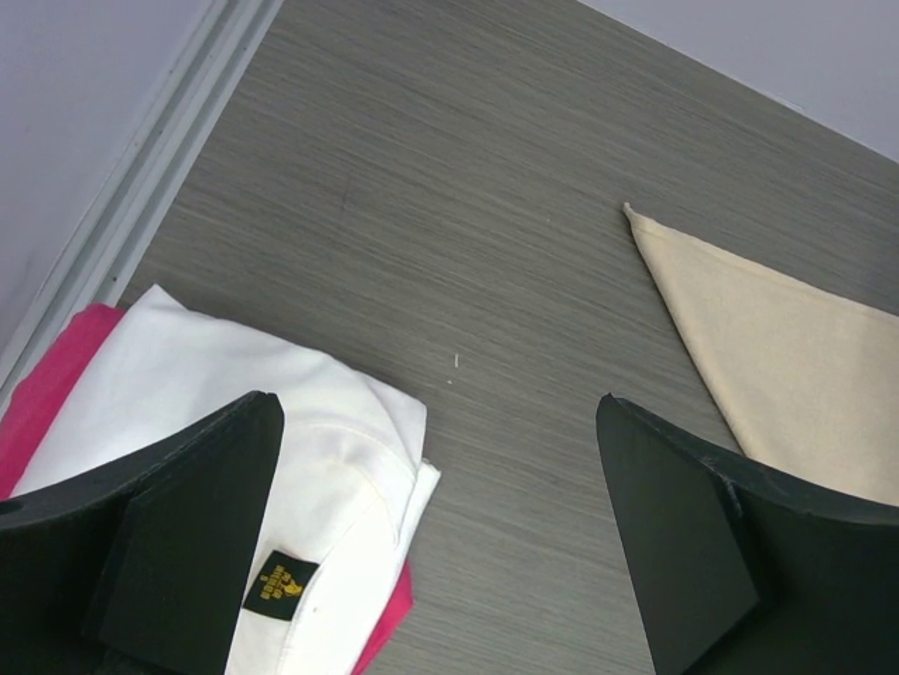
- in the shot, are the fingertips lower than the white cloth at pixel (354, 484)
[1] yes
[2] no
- [2]
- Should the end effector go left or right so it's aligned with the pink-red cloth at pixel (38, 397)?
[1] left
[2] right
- [1]
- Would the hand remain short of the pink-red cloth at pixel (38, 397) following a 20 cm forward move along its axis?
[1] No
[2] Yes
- [1]
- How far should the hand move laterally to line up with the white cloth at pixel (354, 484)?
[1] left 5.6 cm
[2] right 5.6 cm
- [1]
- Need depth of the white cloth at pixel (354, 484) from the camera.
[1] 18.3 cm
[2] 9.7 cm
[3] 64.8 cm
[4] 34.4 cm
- [4]
